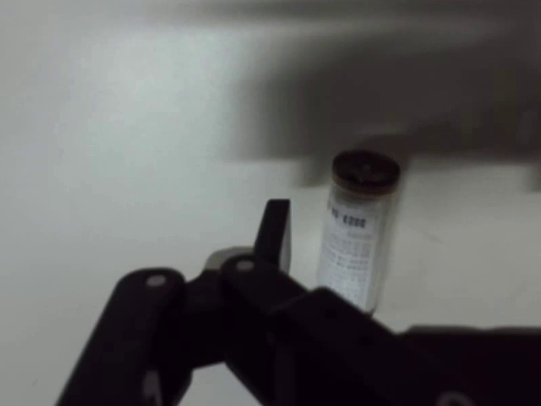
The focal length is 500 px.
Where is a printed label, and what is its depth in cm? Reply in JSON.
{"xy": [346, 256], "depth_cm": 17.9}
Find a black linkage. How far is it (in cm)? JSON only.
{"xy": [337, 331], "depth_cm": 8.7}
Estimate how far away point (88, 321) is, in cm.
21.4
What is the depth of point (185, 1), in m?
0.16
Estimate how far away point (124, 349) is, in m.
0.09
